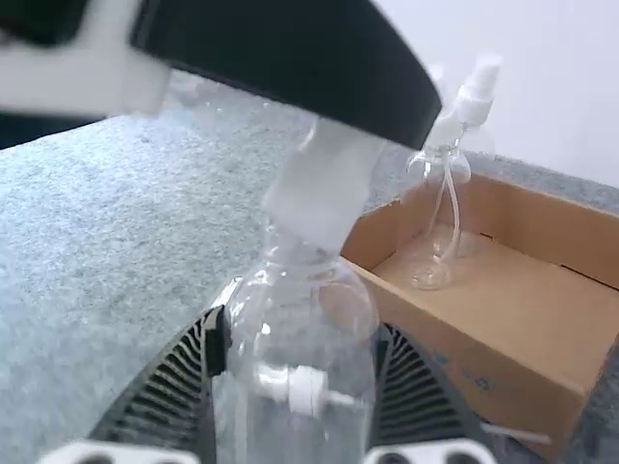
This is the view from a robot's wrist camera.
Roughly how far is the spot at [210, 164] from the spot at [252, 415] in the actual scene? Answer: 41.7 cm.
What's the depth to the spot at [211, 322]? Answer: 11.5 cm.
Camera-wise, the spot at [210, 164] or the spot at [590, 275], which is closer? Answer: The spot at [590, 275].
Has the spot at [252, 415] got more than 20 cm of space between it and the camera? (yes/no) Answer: No.
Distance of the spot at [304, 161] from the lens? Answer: 9.6 cm.
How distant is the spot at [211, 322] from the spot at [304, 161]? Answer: 5.1 cm.
